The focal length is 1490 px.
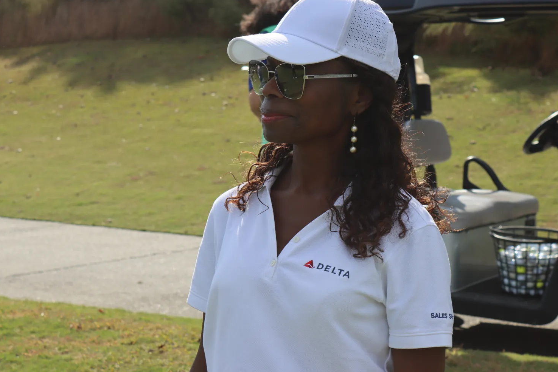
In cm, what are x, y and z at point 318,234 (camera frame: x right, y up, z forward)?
(8, -10, 316)

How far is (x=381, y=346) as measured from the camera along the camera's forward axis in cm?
309

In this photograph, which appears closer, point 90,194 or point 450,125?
point 90,194

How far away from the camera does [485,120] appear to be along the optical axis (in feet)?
86.9

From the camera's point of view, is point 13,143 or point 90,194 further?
point 13,143

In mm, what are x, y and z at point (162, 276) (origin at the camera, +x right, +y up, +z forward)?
(-996, -780, 12814)

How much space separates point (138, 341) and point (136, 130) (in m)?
22.3

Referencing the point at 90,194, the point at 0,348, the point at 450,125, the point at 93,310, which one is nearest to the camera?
the point at 0,348

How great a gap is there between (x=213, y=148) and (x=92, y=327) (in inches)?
710

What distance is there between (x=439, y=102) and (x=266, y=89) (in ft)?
84.2

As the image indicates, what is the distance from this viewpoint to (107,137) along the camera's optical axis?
29.9 meters

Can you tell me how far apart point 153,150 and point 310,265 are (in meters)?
24.8

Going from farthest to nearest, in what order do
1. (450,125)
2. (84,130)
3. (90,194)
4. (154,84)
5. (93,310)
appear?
(154,84)
(84,130)
(450,125)
(90,194)
(93,310)

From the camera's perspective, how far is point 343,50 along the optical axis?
125 inches

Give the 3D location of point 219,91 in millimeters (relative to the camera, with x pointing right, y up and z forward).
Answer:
(-1410, 2227, 35246)

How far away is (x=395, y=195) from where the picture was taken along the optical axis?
324 cm

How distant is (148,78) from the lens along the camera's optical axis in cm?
3875

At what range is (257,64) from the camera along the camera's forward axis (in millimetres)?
3540

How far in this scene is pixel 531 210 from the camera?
10.9 metres

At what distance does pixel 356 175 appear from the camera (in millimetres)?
3353

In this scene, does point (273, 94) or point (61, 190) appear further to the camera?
point (61, 190)

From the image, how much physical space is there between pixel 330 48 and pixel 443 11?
18.3ft

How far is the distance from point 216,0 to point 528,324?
35697mm
